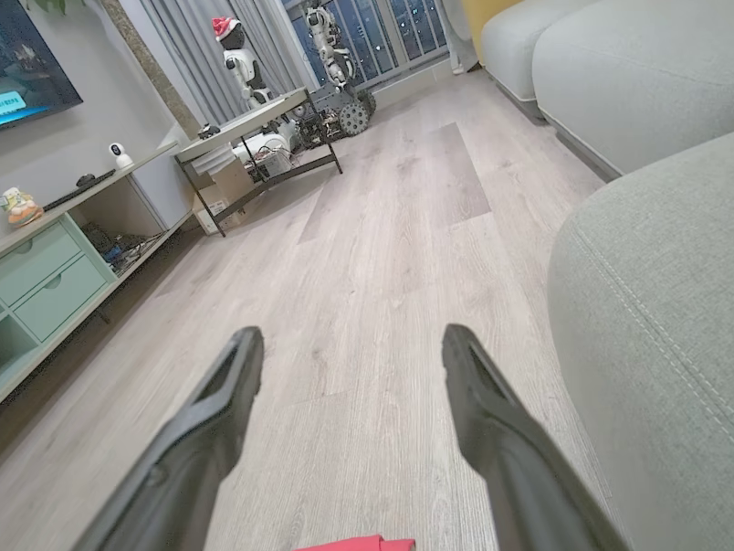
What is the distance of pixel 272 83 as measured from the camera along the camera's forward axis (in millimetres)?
3600

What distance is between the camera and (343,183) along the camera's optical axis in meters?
2.236

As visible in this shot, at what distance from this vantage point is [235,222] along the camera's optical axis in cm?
241.9

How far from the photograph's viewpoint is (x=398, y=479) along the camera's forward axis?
0.705m

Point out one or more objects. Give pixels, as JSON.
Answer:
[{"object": "low table", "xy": [235, 130]}]

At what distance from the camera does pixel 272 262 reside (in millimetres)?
1729

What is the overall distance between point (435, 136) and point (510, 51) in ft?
1.854

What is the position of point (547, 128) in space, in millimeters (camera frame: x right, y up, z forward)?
(667, 544, 1696)

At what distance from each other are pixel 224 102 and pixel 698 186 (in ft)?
12.140

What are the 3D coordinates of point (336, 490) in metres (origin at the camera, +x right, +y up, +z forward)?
(-0.050, -0.346, 0.734)

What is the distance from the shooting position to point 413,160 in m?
2.072

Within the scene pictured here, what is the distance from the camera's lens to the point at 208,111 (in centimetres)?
355.3

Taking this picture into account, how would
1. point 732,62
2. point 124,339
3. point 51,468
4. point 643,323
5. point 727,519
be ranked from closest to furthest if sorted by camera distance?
point 727,519 → point 643,323 → point 732,62 → point 51,468 → point 124,339

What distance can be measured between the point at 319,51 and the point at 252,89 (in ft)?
1.850

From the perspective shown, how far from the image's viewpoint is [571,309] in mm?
419

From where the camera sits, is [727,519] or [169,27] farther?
[169,27]

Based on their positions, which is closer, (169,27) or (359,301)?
(359,301)

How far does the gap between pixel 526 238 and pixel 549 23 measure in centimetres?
85.2
